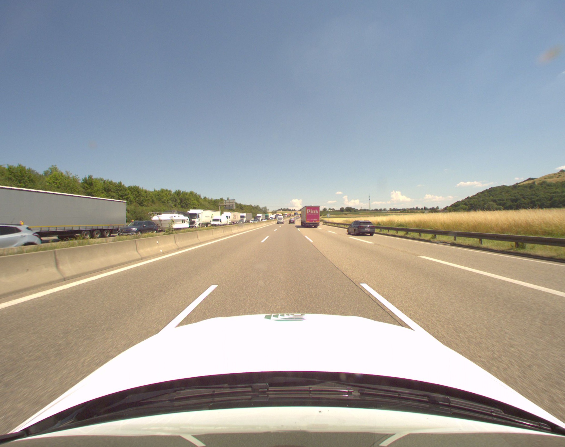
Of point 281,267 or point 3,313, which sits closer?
point 3,313

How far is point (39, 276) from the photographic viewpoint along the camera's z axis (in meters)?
6.01

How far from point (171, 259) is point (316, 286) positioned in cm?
680

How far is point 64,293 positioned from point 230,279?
11.6ft

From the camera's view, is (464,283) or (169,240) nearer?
(464,283)

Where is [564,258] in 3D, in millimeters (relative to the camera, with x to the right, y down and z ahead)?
(9931, 1213, 8871)

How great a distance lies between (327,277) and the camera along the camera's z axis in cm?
670

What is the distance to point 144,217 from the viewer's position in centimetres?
6234

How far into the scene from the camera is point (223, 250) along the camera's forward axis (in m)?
13.0

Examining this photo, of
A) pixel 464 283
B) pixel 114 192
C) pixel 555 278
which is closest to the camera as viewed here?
pixel 464 283

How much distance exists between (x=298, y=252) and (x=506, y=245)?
32.4 feet

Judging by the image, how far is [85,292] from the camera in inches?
217

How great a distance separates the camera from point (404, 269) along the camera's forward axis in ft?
25.2

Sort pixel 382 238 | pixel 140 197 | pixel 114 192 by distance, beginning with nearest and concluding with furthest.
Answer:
pixel 382 238 → pixel 114 192 → pixel 140 197

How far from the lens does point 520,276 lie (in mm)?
6596

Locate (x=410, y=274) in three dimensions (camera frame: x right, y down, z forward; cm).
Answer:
(357, 139, 698)

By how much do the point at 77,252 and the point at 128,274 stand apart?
1562 millimetres

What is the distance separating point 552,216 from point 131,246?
1989 cm

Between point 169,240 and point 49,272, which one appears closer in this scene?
point 49,272

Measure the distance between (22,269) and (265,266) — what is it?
595 cm

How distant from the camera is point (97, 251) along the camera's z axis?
8.00 m

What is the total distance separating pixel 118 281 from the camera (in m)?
6.44

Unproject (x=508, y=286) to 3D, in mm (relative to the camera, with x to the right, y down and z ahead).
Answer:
(5115, 1403, 5700)
